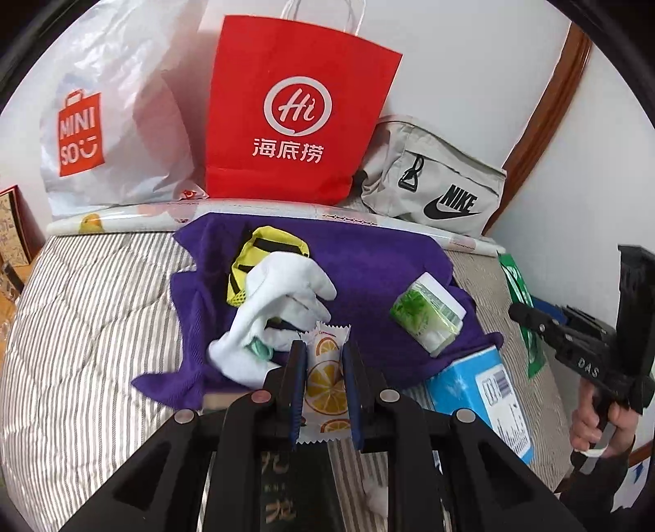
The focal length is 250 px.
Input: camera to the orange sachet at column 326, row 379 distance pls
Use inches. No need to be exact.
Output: About 5 inches
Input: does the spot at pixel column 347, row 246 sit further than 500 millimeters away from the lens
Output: No
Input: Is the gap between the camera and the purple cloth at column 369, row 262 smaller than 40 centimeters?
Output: Yes
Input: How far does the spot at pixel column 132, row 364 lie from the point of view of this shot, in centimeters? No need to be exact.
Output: About 18 centimeters
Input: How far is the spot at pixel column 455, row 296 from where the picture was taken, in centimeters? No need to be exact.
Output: About 32 centimeters
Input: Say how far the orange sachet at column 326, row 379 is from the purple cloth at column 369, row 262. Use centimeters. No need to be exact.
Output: About 24 centimeters
